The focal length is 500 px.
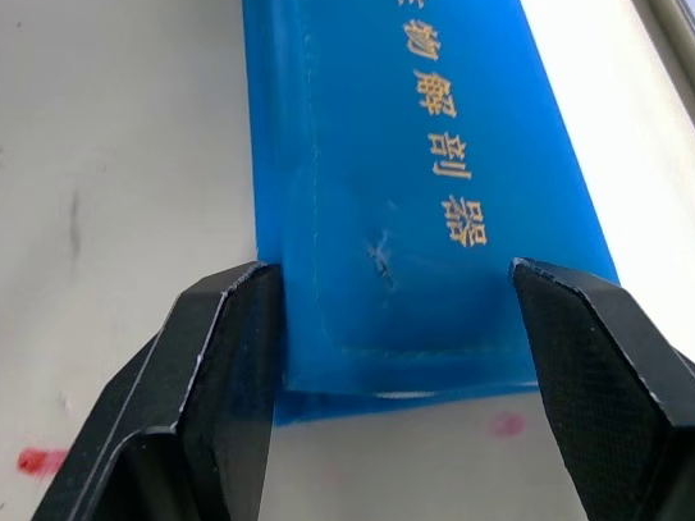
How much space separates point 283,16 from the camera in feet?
0.392

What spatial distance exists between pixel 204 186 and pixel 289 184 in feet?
0.060

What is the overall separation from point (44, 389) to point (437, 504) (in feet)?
0.242

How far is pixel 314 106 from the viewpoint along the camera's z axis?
0.362ft

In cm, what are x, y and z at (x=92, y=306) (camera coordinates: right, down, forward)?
(-4.7, 0.8, 9.3)

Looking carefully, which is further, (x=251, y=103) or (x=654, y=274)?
(x=654, y=274)

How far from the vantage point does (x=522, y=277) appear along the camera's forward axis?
0.097m

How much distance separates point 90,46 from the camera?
0.375 feet

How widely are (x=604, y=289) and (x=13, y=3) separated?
5.39 inches

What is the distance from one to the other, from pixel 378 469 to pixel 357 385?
0.052 ft

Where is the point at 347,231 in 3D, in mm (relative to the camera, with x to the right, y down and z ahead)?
(0, -6, 99)

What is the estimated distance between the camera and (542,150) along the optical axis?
0.132 metres

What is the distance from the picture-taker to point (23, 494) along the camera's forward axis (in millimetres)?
80

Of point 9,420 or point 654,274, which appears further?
point 654,274

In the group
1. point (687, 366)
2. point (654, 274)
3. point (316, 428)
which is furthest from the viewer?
point (654, 274)

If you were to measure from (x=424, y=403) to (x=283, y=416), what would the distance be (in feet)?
0.089

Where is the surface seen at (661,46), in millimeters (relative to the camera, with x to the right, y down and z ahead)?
(126, -86, 199)

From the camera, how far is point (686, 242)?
15.3cm

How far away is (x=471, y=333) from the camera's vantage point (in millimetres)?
101

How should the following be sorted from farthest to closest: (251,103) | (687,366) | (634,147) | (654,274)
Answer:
(634,147)
(654,274)
(251,103)
(687,366)

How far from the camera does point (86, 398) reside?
87mm

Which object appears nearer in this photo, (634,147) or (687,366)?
(687,366)
